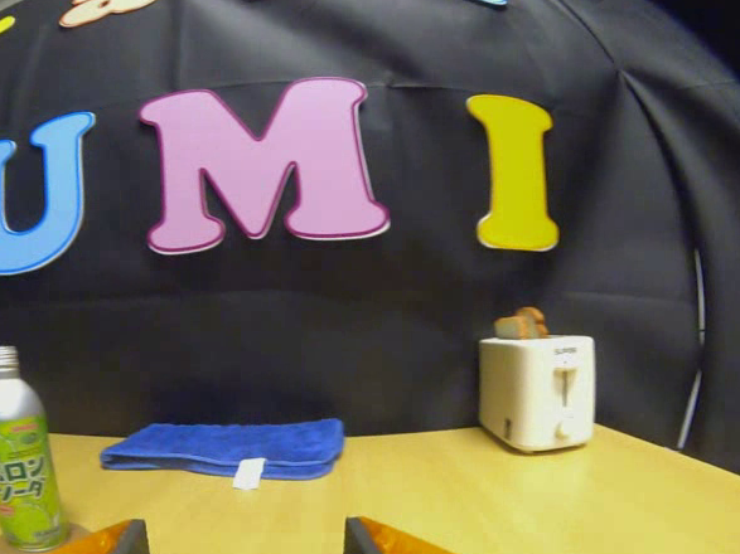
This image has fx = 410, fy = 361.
Prompt: Check: the white toaster at (536, 388) nearer than 20cm to camera? Return a boolean.
Response: False

Prompt: Estimate the camera's range to the surface at (38, 291). Round it.
Response: 52cm.

Prompt: Depth reading at the bottle at (19, 453)? Round it.
Response: 19cm.

Prompt: Work out which of the surface at (280, 504) and the folded blue towel at (227, 445) is closer to the camera.
Response: The surface at (280, 504).

Prompt: Tell me the depth offset from the surface at (35, 531) to the surface at (139, 59). Round it.
Response: 38cm.

